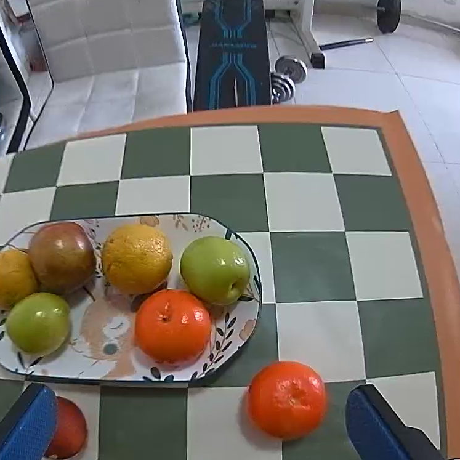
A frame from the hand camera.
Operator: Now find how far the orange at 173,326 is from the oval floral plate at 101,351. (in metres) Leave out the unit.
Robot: 0.086
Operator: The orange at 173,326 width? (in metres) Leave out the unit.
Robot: 0.060
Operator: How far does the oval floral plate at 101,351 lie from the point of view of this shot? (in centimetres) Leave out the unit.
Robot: 33.1
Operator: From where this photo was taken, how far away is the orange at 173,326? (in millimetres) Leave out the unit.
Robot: 288
